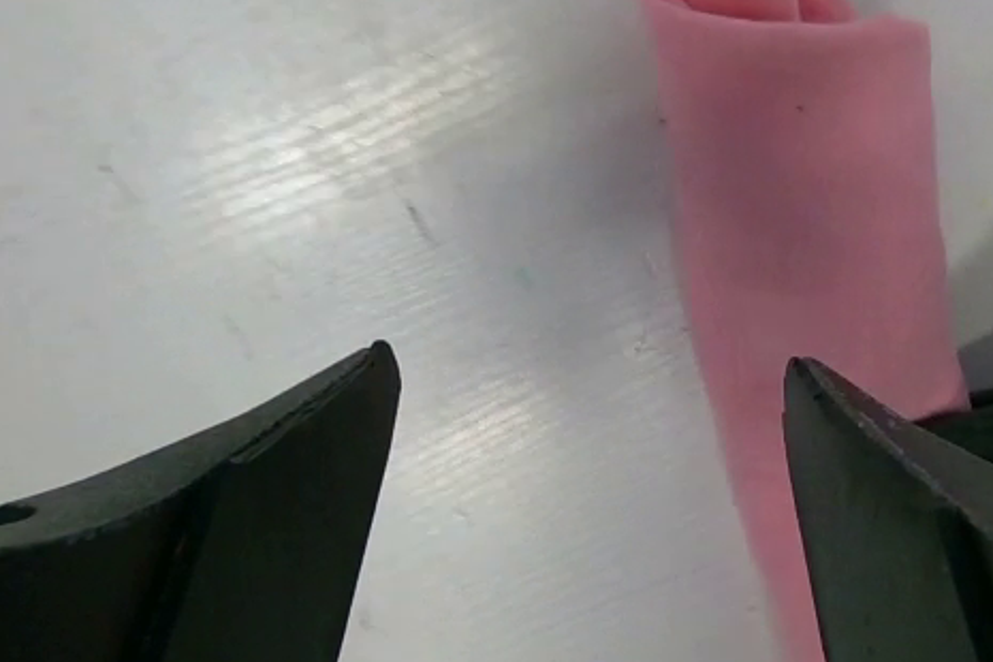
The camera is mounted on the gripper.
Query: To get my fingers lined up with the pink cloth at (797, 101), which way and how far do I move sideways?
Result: right 5.1 cm
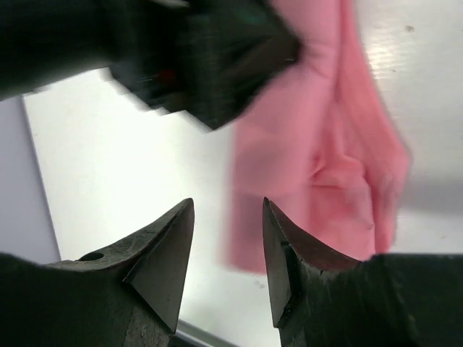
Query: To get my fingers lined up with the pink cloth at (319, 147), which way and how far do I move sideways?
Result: right 6.0 cm
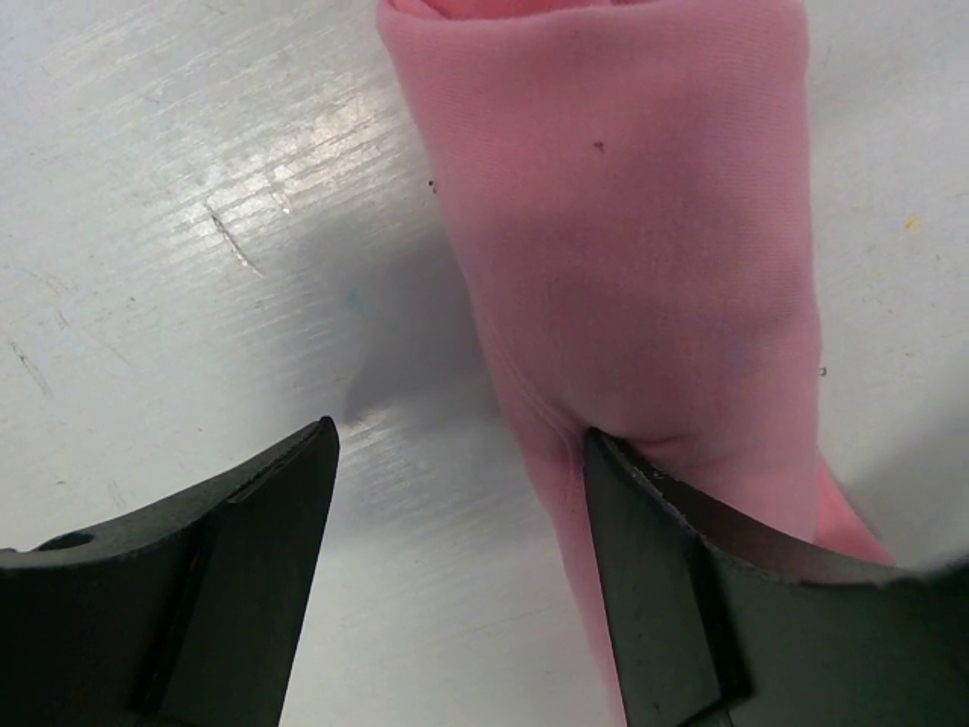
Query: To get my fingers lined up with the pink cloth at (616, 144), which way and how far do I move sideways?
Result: right 3.6 cm
